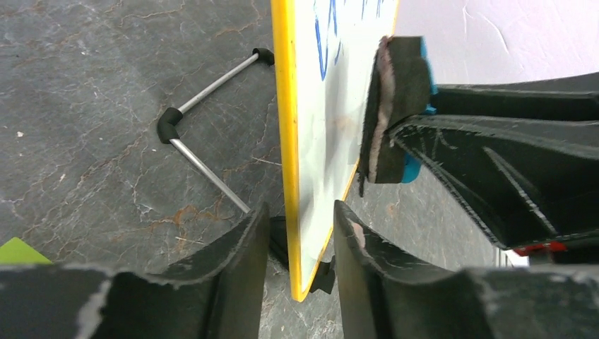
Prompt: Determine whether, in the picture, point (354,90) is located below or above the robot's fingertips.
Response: above

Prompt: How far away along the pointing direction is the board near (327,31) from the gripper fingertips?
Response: 3.6 centimeters

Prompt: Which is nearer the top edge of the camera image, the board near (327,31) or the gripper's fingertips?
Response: the board near (327,31)

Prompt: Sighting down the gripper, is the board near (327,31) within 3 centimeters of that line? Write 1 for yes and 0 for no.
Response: 0

